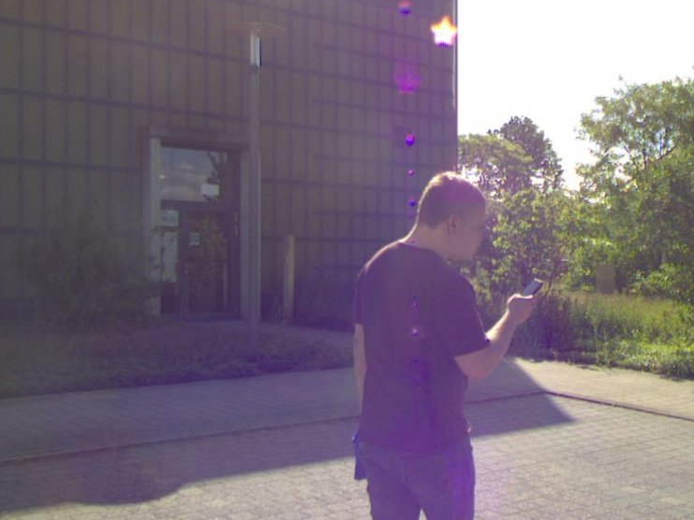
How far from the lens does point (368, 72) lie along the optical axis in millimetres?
21228

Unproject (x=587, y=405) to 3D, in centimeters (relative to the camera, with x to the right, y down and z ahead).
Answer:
(238, 138, 900)

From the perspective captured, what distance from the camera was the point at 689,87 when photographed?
86.9ft

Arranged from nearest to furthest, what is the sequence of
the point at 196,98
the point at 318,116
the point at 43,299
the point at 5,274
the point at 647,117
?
the point at 43,299
the point at 5,274
the point at 196,98
the point at 318,116
the point at 647,117

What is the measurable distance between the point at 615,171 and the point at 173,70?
17.4m

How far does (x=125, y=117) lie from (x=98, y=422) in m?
10.9

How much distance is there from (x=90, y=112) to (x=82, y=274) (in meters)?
4.46

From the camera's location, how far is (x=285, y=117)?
65.4 ft

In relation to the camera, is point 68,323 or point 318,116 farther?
point 318,116

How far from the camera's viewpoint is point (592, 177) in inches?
1156

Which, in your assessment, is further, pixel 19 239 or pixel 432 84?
pixel 432 84

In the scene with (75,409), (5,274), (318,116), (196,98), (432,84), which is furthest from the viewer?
(432,84)

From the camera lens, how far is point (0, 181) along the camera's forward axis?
54.0ft

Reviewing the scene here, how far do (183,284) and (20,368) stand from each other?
26.5ft

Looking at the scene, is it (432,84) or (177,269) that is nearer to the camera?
(177,269)

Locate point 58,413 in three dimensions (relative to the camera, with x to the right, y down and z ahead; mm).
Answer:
(-2555, 1317, 8426)

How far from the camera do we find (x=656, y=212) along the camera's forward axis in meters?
11.5

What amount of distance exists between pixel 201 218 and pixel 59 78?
16.4ft

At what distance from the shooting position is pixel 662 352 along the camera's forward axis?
40.3 ft

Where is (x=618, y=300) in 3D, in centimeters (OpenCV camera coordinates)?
(523, 75, 1745)

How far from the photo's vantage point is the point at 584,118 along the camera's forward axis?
27061 millimetres

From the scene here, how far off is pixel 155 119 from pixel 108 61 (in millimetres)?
1338

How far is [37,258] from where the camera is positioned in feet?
45.4
